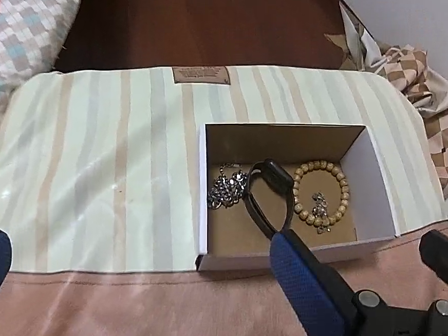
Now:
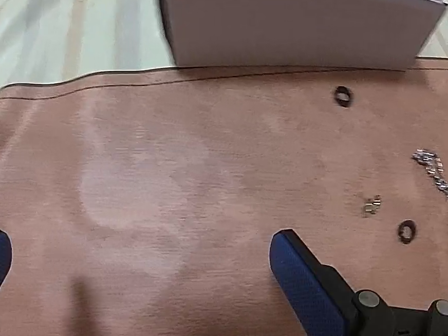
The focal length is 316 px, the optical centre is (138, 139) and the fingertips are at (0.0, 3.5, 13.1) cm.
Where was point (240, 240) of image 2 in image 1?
out of view
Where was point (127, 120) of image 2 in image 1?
[164, 309]
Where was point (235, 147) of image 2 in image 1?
[233, 328]
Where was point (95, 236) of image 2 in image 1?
out of view
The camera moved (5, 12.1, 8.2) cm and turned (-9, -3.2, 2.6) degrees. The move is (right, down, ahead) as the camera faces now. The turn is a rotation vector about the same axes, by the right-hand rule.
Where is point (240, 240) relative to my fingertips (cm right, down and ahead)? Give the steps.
Same point in image 1: out of view, so can't triangulate
Depth: about 14.7 cm
Right of the camera: about 5.1 cm
Down from the camera: about 5.1 cm
From the fingertips = (right, down, depth) - fingertips = (5.1, 5.1, 14.7) - (0.0, 3.5, 13.1) = (5.1, 1.6, 1.6) cm
If I closed now, would that point be between the fingertips? no
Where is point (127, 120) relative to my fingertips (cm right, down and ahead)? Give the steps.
Same point in image 1: (164, 309)
Lens distortion: too large to triangulate
Depth: about 18.7 cm
Right of the camera = (x - centre x) * depth / focal length = (127 - 138) * 18.7 / 316 = -0.7 cm
Down from the camera = (y - centre y) * depth / focal length = (120 - 139) * 18.7 / 316 = -1.1 cm
From the fingertips = (right, down, depth) - fingertips = (-0.7, -1.1, 18.7) - (0.0, 3.5, 13.1) = (-0.7, -4.6, 5.6) cm
If I closed now, would that point be between the fingertips? no
